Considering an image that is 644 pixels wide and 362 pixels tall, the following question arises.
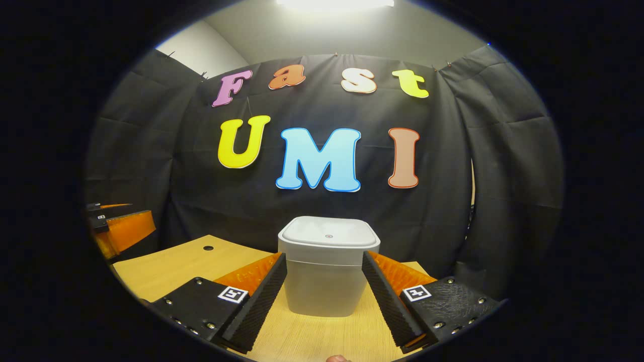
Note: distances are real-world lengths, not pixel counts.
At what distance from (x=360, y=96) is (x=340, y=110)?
0.141 meters

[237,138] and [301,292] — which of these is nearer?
[301,292]

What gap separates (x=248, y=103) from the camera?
692 mm

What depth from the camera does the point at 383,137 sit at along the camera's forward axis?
626 millimetres

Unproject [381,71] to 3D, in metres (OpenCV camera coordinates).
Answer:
(0.319, -0.732, 0.637)

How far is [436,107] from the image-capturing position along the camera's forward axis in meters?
0.589

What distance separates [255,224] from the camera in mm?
690

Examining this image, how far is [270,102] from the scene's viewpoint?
26.86 inches

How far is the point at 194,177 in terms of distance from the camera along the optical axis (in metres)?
0.699

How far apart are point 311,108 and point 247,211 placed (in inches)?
24.57

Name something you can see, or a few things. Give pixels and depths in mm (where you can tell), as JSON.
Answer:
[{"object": "white desktop bin", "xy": [326, 266], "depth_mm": 250}, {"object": "wooden table", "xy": [191, 261]}]

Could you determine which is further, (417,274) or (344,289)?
(344,289)

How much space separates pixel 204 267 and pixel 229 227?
328 millimetres

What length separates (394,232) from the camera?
0.656 meters

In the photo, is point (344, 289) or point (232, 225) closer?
point (344, 289)

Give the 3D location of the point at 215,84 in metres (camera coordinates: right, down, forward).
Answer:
(-0.755, -0.791, 0.678)

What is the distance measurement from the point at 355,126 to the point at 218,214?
32.96 inches

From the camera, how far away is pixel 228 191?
0.694 metres
